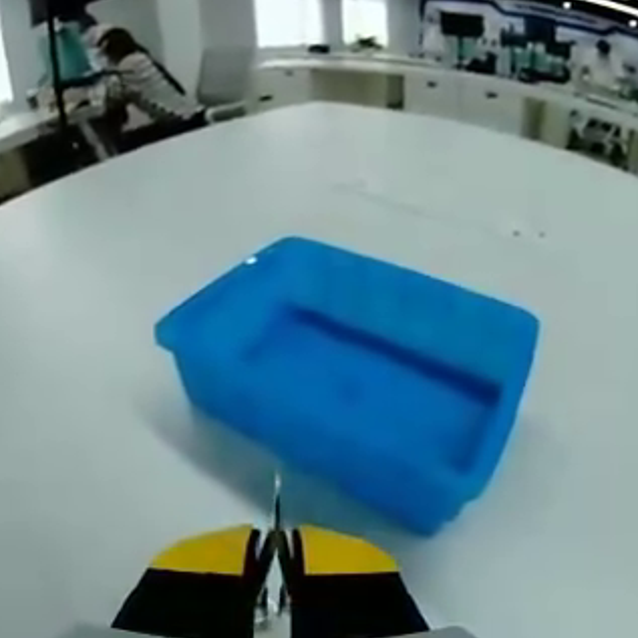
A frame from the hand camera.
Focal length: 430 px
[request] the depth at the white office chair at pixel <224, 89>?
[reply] 217.3 centimeters
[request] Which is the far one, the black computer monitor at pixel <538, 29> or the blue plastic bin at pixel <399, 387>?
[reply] The black computer monitor
